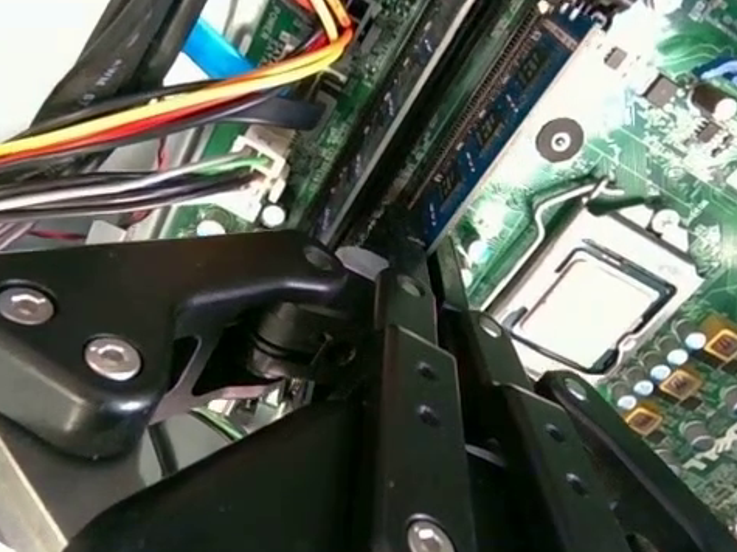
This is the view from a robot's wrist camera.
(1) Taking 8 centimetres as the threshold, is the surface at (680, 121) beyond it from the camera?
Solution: yes
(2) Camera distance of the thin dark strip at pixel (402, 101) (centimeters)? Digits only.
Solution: 13.5
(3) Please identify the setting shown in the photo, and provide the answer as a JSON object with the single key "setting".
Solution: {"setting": "inside of an open desktop computer"}
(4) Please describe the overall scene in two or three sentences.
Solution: The photo shows a black mechanical gripper reaching into an open computer. A green circuit board with upright memory modules and a square silver processor area is visible beyond it. Bundles of coloured cables, including yellow, red and black wires, run across the upper left.
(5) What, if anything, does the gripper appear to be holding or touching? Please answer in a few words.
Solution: Apparently a memory module.
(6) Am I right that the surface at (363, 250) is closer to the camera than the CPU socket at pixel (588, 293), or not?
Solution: yes
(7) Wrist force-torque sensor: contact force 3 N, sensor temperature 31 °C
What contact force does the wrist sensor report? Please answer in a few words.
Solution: 3 N
